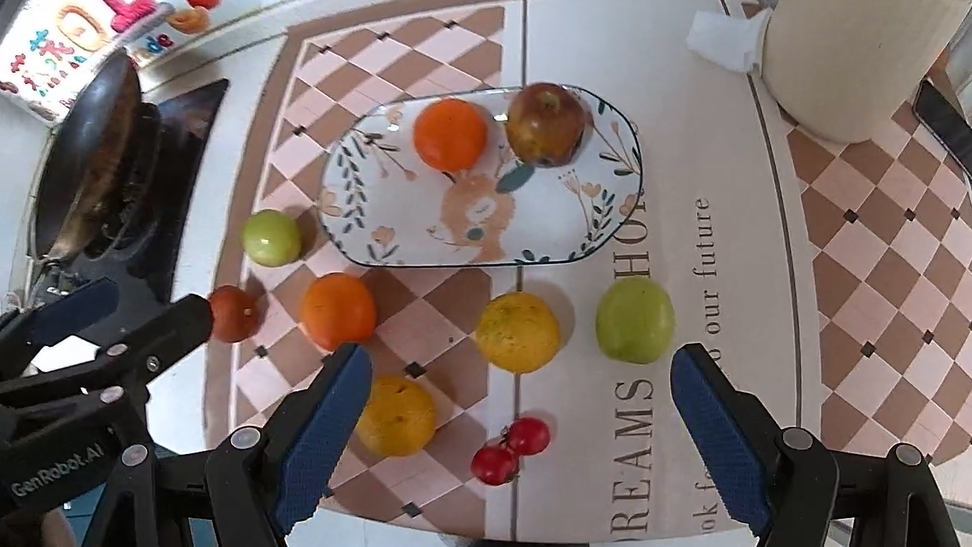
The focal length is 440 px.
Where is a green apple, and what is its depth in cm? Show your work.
Position in the image: (634, 313)
Endpoints: (629, 361), (641, 277)
Apparent size = sqrt((641 - 629)^2 + (361 - 277)^2) = 85 px
True size ≈ 5.8 cm
Distance = focal length * true size / apparent size = 440 * 5.8 / 85 = 30.0 cm
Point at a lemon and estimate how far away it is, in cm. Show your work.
Position in the image: (516, 335)
Endpoints: (488, 303), (547, 362)
Apparent size = sqrt((547 - 488)^2 + (362 - 303)^2) = 83 px
True size ≈ 5.6 cm
Distance = focal length * true size / apparent size = 440 * 5.6 / 83 = 29.7 cm
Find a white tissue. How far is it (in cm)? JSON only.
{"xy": [731, 43], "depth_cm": 37.1}
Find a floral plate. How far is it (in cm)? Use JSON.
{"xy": [387, 208], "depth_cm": 37.4}
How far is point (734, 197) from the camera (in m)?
0.336
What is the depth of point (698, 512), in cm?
26.0
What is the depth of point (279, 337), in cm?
35.9
